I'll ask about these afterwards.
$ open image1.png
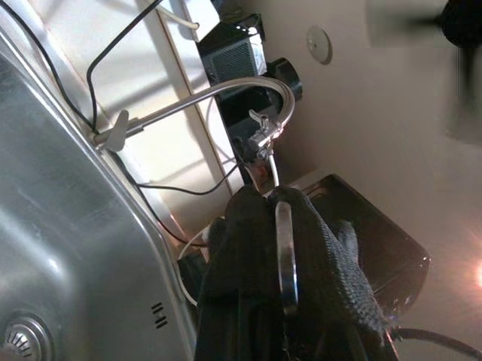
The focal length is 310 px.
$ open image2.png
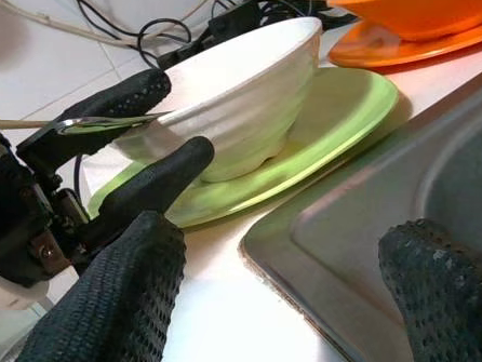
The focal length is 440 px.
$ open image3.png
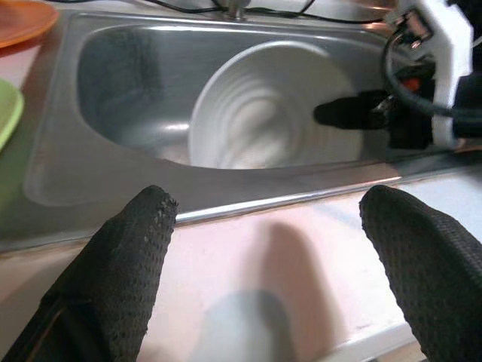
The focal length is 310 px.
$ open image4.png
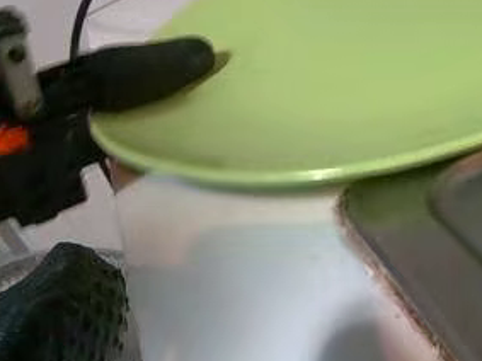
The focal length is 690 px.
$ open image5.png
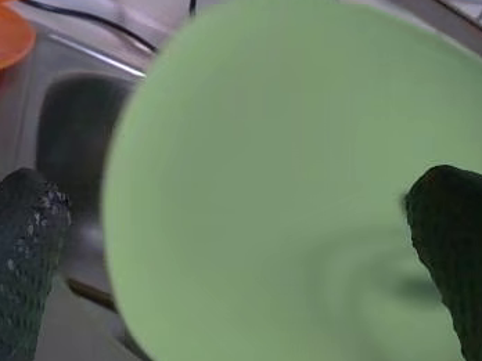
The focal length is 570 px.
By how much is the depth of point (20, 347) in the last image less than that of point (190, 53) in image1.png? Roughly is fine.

44 cm.

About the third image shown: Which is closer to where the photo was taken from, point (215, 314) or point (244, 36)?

Point (215, 314).

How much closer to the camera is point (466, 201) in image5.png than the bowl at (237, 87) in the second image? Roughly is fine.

12 cm.

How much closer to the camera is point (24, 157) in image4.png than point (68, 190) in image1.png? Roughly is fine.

28 cm.

